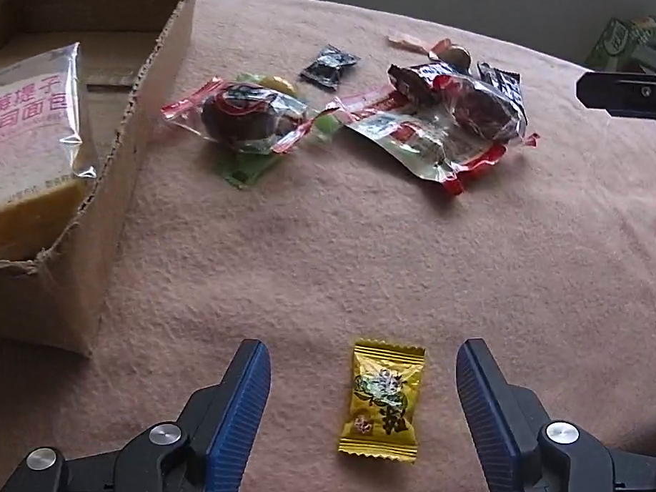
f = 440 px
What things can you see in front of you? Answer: Cardboard box, packaged bread, wrapped snacks, pinkish cloth
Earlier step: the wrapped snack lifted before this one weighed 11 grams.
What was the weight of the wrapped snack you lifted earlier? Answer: The wrapped snack lifted earlier weighed 11 grams.
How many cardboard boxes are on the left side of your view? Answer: There is one cardboard box on the left.
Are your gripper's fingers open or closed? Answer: Open
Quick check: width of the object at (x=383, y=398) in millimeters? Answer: 25 mm
